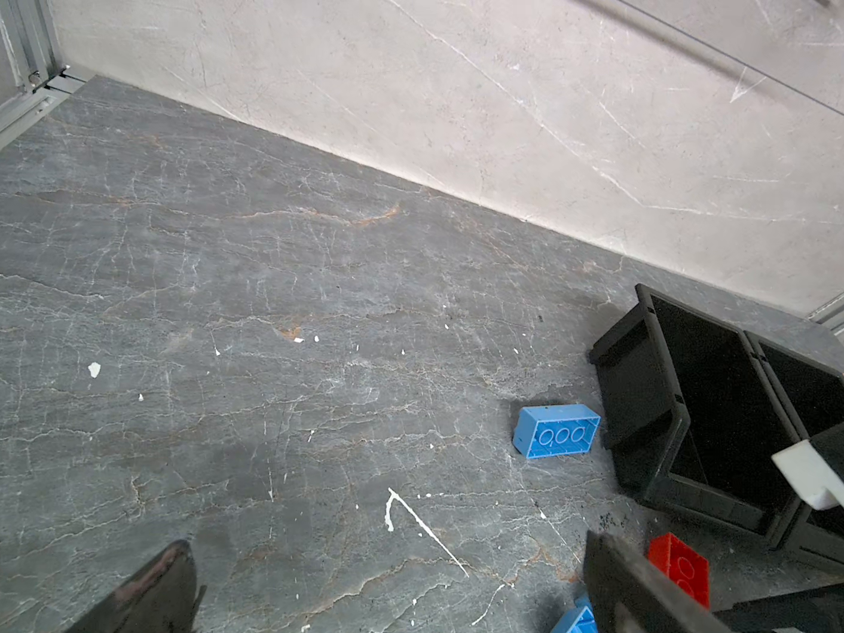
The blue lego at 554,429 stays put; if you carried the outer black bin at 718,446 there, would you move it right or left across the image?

Left

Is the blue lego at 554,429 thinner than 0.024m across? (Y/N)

N

